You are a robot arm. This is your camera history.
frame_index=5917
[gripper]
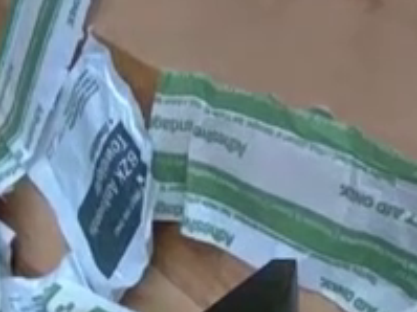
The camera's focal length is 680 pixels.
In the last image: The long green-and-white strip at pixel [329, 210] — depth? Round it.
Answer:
about 5 inches
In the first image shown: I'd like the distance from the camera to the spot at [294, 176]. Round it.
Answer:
about 5 inches
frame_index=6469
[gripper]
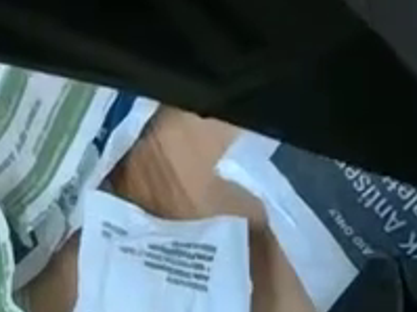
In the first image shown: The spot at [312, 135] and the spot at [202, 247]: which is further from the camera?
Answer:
the spot at [202, 247]
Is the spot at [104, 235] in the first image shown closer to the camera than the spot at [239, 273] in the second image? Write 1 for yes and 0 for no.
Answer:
0
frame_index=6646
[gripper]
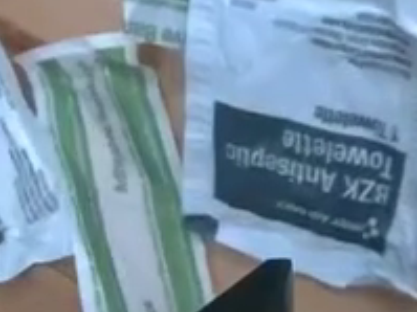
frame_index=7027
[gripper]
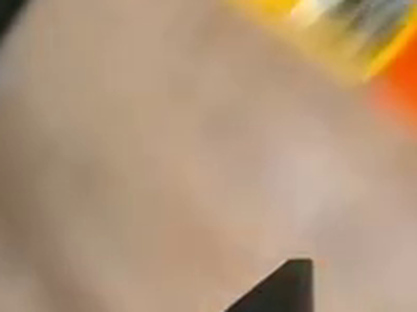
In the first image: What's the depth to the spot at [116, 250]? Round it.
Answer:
about 6 inches
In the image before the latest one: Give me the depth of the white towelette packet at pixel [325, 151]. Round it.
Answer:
about 5 inches
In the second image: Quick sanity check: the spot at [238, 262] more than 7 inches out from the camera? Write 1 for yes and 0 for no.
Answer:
0
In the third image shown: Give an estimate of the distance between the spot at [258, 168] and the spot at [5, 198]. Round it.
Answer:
about 3 inches
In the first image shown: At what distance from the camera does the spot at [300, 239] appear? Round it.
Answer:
about 5 inches
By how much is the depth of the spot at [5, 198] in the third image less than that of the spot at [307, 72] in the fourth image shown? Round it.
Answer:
6 inches
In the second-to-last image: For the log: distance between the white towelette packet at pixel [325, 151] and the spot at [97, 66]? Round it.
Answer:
about 2 inches
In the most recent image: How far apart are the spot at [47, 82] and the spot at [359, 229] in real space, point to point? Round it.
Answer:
about 12 inches
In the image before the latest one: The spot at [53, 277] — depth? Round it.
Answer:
about 7 inches
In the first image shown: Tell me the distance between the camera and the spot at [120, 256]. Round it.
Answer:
about 6 inches
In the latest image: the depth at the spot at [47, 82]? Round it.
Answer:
about 21 inches
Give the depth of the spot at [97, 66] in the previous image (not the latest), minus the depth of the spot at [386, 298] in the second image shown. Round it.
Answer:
2 inches
